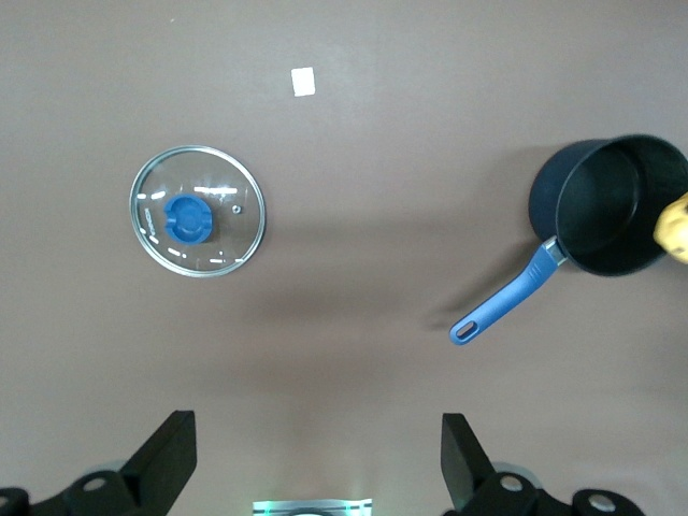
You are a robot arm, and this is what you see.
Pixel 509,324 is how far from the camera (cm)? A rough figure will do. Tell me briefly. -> Around 61 cm.
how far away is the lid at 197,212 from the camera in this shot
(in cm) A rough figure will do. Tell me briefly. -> About 49 cm from the camera.
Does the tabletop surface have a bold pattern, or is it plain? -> Plain, with no bold pattern
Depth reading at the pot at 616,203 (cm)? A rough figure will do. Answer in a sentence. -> I'd estimate 57 cm.
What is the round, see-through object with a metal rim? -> It is a glass lid for cookware.
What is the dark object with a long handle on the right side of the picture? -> A saucepan
